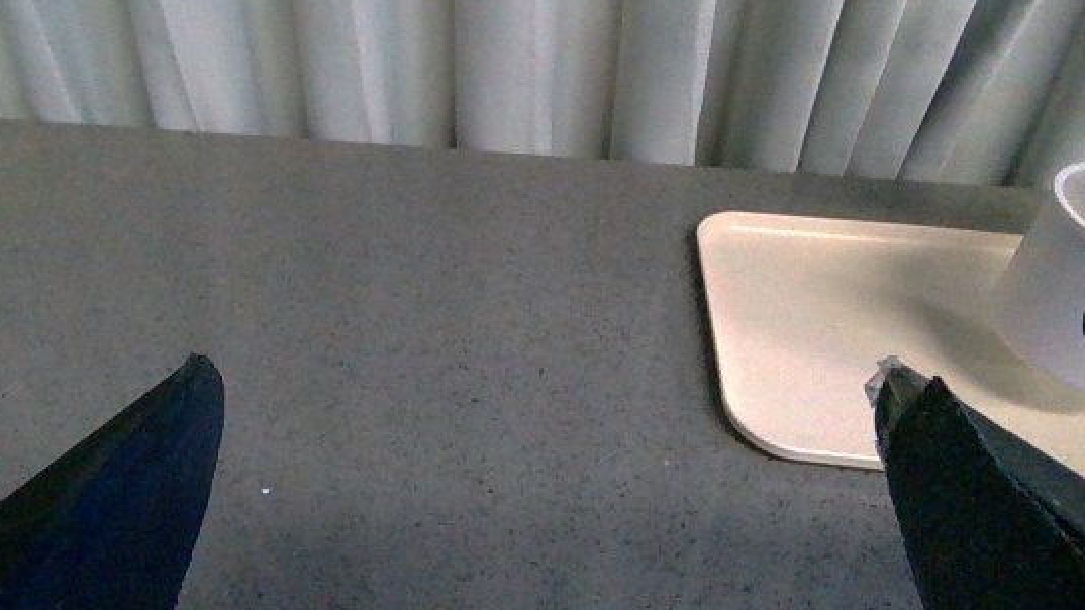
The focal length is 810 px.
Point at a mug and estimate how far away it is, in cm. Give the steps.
Pixel: (1057, 291)
Opposite edges: (1054, 180), (1054, 374)
Apparent span = 374 - 180 = 194 px
Actual span ~ 9.4 cm
Distance from the camera = focal length * actual span / apparent span = 810 * 9.4 / 194 = 39.2 cm
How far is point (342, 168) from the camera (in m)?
0.678
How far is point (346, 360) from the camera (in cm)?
45.9
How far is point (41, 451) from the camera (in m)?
0.399
